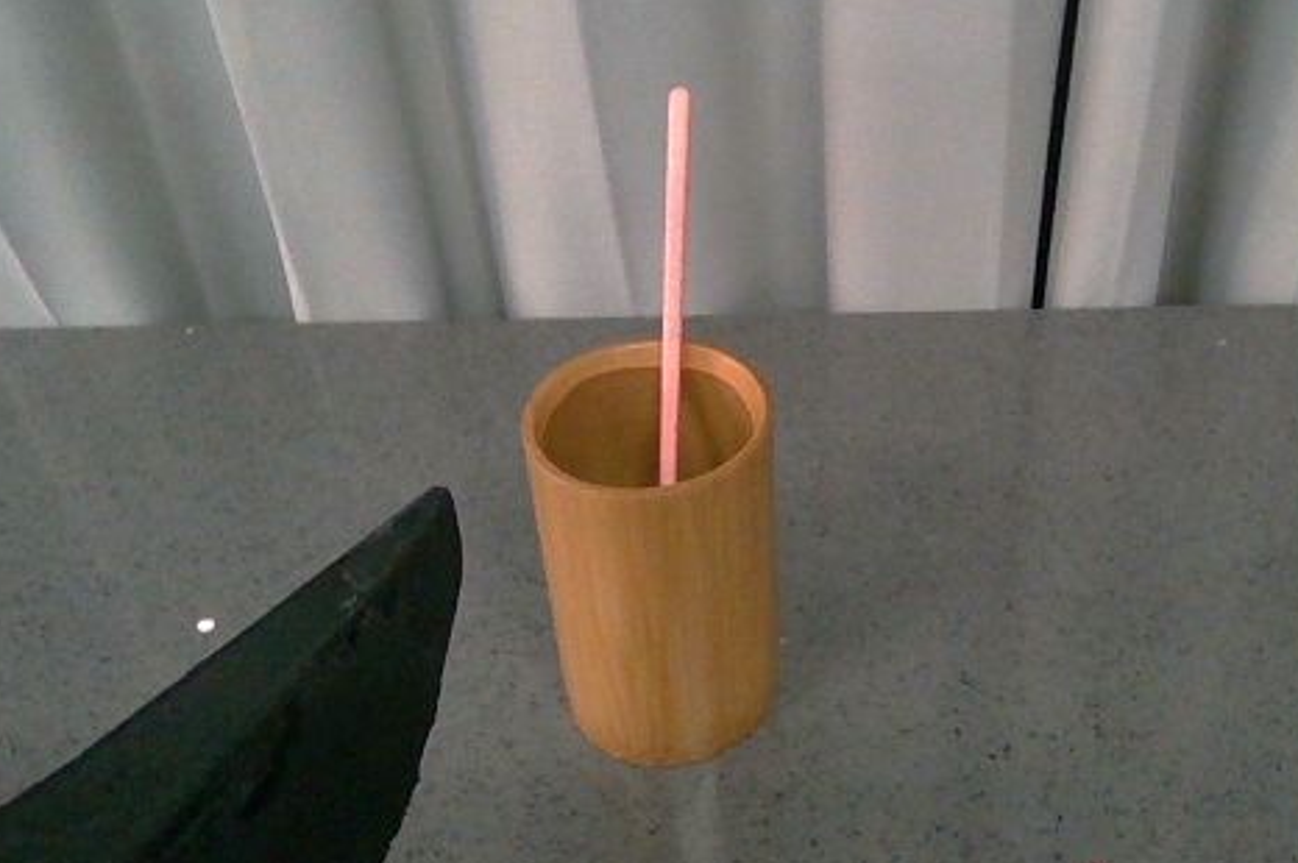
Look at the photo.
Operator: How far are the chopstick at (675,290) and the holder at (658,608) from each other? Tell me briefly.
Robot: Estimated: 10.9 cm.
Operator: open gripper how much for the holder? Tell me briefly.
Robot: Close to 7.5 cm.
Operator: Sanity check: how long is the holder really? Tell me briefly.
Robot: 14.8 cm or so.
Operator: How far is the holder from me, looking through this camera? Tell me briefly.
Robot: Approximately 35.2 cm.
